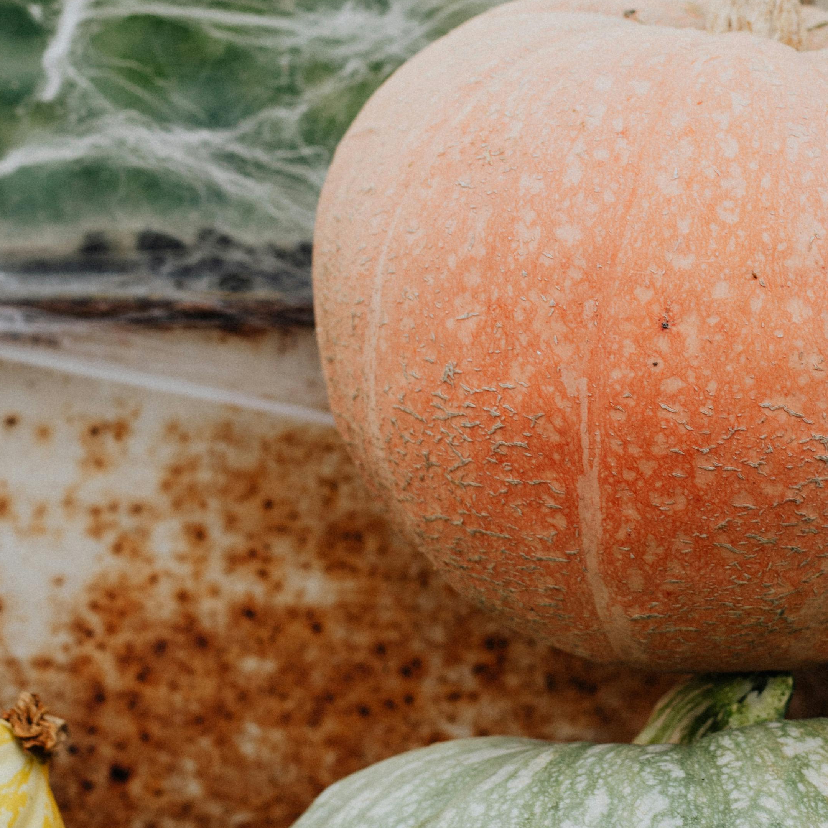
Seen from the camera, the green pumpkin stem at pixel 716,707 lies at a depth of 0.674 m.
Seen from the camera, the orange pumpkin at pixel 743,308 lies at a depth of 0.599 m.
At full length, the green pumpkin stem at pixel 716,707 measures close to 0.052 m.
